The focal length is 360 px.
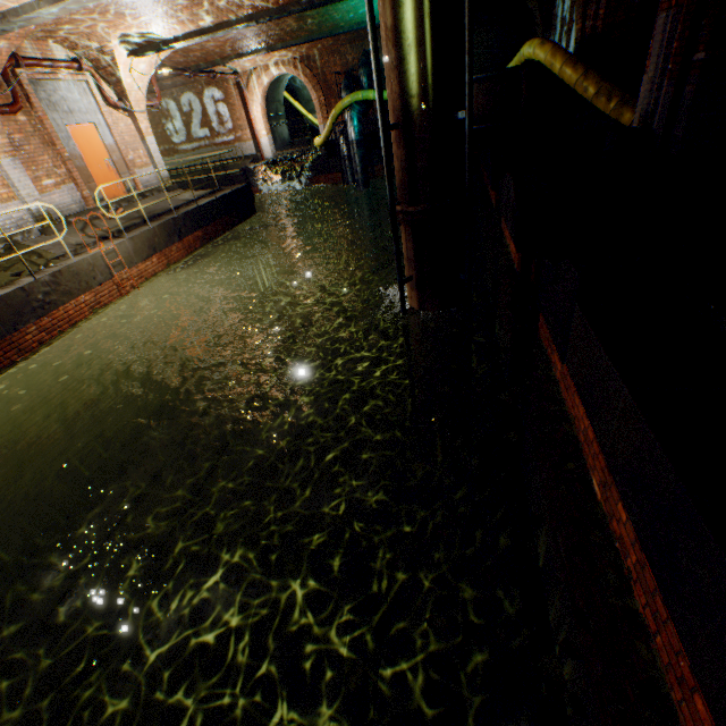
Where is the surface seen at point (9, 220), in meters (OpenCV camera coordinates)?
(-8.93, -3.60, 9.17)

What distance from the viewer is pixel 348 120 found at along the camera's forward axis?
15.5 m

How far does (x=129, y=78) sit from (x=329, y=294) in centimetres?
1022

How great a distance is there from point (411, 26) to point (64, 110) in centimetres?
1159

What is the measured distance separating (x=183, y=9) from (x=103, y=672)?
1488 cm

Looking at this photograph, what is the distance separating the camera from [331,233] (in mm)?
21188

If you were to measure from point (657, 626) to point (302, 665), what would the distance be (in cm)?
569

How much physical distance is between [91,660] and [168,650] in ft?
4.22

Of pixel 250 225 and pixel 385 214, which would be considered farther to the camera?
pixel 385 214

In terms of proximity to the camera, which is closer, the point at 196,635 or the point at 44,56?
the point at 196,635

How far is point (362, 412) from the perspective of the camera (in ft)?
34.6

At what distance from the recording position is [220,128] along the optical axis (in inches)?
831

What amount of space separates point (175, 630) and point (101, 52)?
50.4 feet

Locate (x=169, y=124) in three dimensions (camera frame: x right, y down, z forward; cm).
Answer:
(-1145, -1413, 2148)

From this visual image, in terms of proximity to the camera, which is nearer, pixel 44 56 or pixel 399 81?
pixel 399 81

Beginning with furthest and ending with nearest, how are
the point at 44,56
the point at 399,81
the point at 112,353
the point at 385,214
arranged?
the point at 385,214 > the point at 44,56 > the point at 112,353 > the point at 399,81

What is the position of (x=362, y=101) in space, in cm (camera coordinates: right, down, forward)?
(-3, -1178, 1636)

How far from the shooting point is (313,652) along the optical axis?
6016 mm

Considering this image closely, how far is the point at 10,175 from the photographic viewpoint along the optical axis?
29.7ft

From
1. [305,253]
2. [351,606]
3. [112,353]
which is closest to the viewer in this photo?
[351,606]

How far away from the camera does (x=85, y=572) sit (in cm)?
737

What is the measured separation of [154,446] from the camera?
9.84 metres

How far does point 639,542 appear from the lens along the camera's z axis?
2279 millimetres
